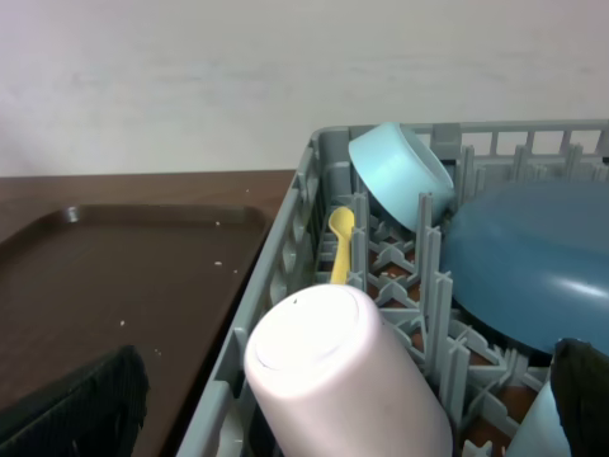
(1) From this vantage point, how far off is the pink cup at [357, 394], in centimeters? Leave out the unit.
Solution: 14.3
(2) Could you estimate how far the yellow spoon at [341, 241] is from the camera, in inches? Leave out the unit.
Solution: 15.5
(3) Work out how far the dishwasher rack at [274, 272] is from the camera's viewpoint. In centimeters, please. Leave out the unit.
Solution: 25.9
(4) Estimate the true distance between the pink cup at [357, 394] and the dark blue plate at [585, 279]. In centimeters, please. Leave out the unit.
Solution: 15.0
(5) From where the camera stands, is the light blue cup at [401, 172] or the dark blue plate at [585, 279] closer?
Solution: dark blue plate
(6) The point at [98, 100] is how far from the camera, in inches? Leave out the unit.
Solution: 24.5
